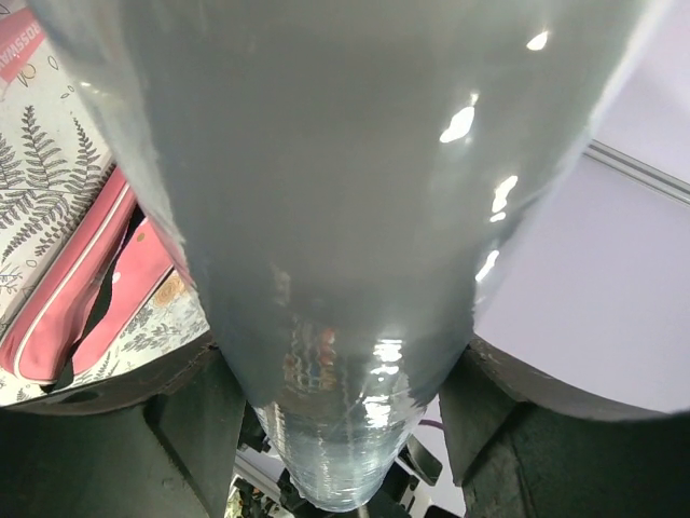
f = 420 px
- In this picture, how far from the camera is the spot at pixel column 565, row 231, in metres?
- 0.900 metres
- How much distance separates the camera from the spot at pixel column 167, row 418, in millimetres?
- 76 millimetres
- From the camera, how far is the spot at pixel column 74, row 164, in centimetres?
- 27.5 centimetres
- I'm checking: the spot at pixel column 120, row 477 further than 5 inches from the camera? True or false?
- false
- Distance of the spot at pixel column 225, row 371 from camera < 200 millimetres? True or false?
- true
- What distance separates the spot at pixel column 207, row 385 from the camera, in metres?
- 0.097 metres
